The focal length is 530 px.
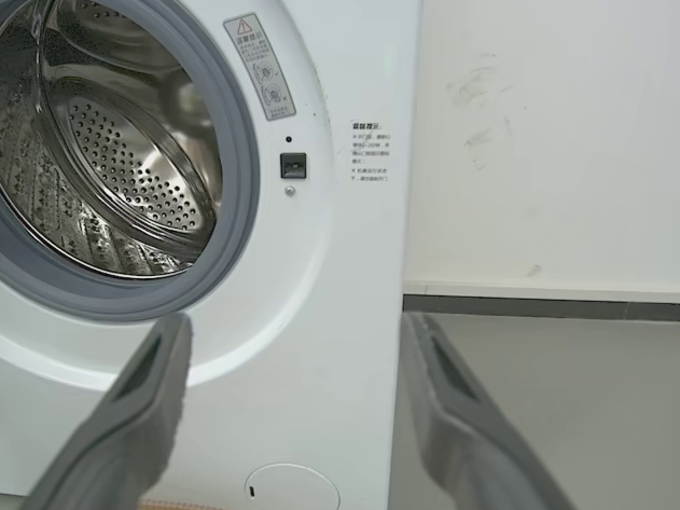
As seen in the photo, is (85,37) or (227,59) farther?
(85,37)

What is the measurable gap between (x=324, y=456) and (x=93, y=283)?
1.066ft

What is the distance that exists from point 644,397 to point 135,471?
1.030 metres

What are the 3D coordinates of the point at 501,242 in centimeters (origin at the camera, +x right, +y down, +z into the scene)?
(31.7, -2.4, 110.7)

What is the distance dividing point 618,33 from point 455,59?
0.841 feet

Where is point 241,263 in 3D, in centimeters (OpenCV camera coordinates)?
(-9.6, 0.8, 51.3)

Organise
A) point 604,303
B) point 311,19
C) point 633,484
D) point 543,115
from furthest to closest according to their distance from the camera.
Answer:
point 604,303 > point 543,115 > point 633,484 > point 311,19

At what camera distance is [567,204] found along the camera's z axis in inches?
41.81

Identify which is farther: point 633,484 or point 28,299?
point 633,484

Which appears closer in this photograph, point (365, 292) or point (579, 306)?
point (365, 292)

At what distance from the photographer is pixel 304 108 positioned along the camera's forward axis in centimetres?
44.7

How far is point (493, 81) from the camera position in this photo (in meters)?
0.985

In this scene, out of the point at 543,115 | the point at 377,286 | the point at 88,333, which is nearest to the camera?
the point at 377,286

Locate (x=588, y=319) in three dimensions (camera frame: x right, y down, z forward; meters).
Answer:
(0.514, 0.137, 1.159)

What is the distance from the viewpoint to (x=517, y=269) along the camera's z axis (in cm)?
112.8

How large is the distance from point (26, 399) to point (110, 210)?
1.342ft

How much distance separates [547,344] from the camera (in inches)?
42.37

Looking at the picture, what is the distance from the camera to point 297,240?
49.5 centimetres

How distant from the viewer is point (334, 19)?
403 millimetres

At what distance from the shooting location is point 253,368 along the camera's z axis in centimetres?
54.0

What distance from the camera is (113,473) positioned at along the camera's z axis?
7.7 centimetres

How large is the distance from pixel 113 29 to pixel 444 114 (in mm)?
574

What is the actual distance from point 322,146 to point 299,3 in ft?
0.351
